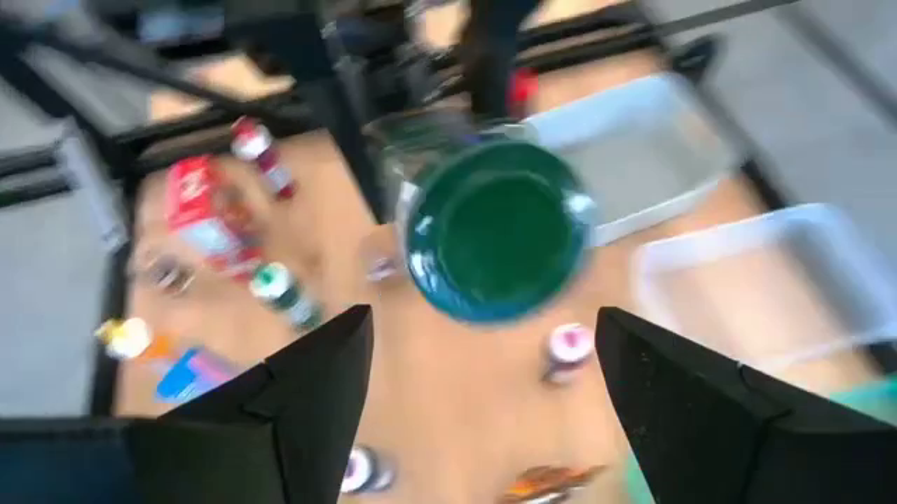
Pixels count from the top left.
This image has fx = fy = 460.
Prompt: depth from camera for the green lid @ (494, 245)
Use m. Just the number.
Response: 0.106

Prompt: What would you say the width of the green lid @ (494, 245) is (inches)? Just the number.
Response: 1.7

